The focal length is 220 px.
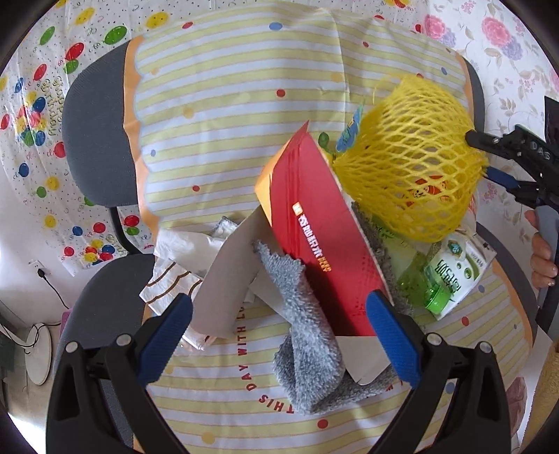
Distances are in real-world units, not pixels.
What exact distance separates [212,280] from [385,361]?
17.6 cm

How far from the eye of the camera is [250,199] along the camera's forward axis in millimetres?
291

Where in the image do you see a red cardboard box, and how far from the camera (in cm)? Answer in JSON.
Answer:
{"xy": [324, 244], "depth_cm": 14.2}

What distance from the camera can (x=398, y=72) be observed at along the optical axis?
0.681ft

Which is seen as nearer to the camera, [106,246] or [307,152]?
[307,152]

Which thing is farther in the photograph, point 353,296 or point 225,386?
point 225,386

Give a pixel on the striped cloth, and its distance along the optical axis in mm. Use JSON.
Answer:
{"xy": [226, 105], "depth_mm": 211}

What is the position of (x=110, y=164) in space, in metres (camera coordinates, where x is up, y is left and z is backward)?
(0.107, 0.256, -0.241)

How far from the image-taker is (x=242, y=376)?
18.1 centimetres

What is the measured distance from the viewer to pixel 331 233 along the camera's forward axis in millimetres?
134

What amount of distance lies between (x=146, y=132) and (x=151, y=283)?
0.202m

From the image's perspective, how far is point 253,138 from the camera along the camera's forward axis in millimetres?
234

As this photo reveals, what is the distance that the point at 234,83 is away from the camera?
0.198 meters

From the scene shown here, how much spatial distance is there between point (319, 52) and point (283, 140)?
12.6cm

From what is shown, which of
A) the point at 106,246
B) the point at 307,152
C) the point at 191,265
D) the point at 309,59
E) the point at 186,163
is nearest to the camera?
the point at 307,152

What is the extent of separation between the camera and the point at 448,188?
152 millimetres

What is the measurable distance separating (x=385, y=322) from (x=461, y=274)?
0.568ft

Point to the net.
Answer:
(412, 163)

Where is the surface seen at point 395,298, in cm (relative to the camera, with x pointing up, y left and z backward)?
(-6.6, -12.2, -19.6)

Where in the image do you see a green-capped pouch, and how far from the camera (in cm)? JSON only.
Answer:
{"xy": [450, 272], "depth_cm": 18.8}

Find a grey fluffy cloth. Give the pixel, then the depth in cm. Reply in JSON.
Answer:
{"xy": [307, 349], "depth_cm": 15.2}

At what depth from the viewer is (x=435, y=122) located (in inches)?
5.69
